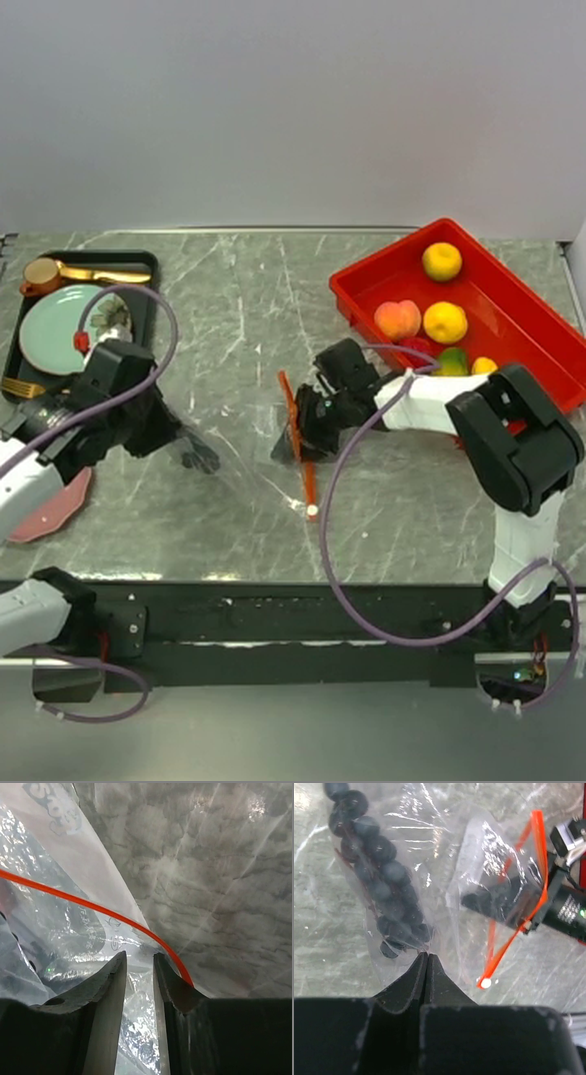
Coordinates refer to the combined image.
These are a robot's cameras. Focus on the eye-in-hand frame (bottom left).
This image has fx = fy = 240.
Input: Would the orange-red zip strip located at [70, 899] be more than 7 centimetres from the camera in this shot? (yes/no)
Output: Yes
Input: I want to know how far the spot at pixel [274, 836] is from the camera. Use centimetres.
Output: 6.2 centimetres
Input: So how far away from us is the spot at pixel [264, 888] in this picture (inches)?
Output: 2.9 inches
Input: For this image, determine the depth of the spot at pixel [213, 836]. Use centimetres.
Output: 7.5 centimetres
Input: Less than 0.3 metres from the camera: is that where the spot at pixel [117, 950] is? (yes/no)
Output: Yes
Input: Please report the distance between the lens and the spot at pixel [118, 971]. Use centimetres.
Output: 12.3 centimetres
